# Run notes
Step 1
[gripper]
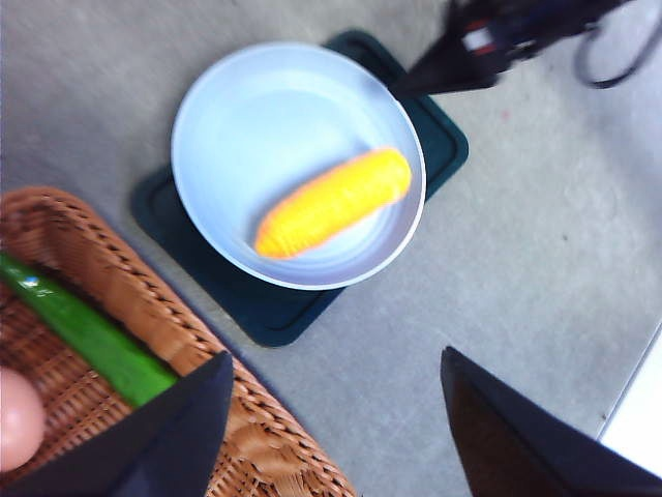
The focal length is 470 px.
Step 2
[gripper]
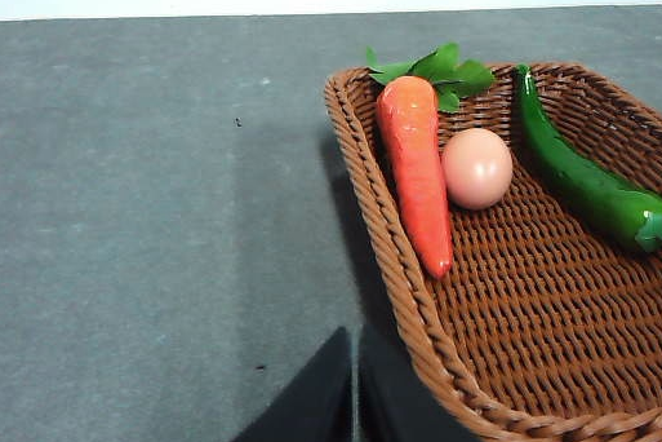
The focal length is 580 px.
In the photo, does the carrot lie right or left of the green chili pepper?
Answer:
Left
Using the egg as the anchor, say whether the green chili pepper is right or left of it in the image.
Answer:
Right
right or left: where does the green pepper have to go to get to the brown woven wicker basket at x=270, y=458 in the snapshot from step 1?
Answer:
Right
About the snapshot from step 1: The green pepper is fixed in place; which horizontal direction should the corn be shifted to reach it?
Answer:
Left
